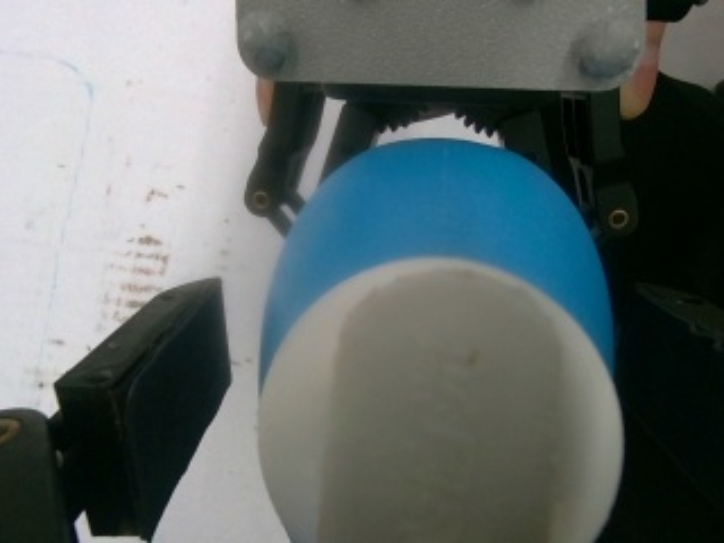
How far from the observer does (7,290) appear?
1.148 ft

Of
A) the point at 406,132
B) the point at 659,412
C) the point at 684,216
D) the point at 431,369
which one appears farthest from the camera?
the point at 684,216

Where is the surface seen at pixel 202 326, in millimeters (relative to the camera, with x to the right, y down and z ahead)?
(-37, 13, 114)

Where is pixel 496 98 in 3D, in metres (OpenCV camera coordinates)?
(0.027, -0.034, 0.097)

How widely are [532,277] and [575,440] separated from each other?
0.02m

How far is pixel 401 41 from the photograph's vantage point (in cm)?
6.9

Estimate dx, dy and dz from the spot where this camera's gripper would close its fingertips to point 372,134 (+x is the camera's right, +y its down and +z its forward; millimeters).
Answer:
(-9, -41, 6)

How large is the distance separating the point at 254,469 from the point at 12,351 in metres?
0.19

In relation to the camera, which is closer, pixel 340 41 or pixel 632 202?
pixel 340 41

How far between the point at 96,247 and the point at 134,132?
0.09 m

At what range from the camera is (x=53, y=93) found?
357mm

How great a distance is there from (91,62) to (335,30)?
0.37 meters

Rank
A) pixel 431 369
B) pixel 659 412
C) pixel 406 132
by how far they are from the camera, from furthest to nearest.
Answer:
pixel 406 132, pixel 659 412, pixel 431 369

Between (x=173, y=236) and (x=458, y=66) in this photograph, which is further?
(x=173, y=236)

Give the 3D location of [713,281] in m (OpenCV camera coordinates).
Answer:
(0.270, 0.008, 0.369)

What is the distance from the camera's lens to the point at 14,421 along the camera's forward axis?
0.08m

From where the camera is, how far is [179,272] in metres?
0.35

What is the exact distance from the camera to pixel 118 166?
0.35 metres

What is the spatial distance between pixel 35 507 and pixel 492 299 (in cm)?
6.2

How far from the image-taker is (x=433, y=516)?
0.186 feet

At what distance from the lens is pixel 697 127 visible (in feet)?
1.38

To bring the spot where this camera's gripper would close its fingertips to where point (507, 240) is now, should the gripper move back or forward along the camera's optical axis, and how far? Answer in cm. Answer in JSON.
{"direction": "back", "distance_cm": 3.9}

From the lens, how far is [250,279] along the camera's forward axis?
1.133 feet

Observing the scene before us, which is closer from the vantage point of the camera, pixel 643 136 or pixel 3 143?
pixel 3 143

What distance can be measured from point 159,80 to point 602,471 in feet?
1.25

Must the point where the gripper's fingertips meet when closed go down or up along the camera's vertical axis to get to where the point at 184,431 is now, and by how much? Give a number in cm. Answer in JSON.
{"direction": "down", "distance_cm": 2.6}

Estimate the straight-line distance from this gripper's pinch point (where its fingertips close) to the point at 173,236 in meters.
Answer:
0.28
